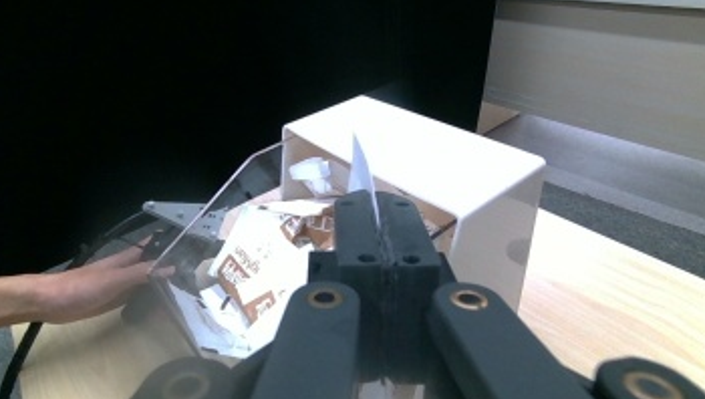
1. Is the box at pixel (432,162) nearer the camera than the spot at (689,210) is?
yes
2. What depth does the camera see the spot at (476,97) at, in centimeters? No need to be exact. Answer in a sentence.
In this image, the depth of the spot at (476,97) is roughly 150 centimeters.
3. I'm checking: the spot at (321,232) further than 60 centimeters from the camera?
no
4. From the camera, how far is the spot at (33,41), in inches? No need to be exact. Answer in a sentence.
The camera sees the spot at (33,41) at a depth of 24 inches.
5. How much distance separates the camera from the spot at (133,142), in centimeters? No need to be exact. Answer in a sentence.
In this image, the depth of the spot at (133,142) is roughly 77 centimeters.
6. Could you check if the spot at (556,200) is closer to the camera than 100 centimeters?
no
